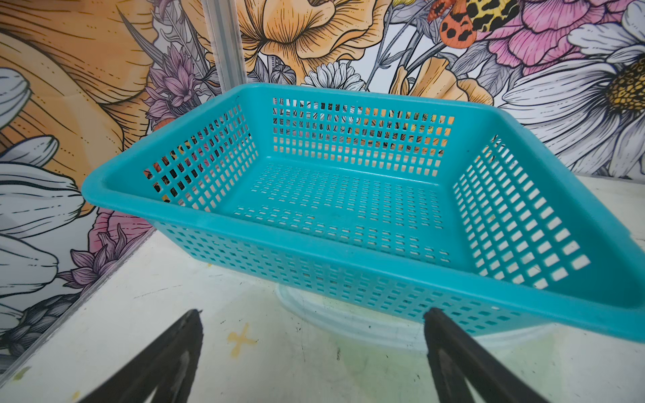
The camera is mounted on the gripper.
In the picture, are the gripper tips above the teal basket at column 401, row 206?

no

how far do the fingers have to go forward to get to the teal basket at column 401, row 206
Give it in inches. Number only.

7.6

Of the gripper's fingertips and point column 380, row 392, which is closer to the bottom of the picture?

point column 380, row 392

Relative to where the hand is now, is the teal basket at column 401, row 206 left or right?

right

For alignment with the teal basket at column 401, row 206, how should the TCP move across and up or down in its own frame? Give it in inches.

4.6 to the right, then 2.2 down

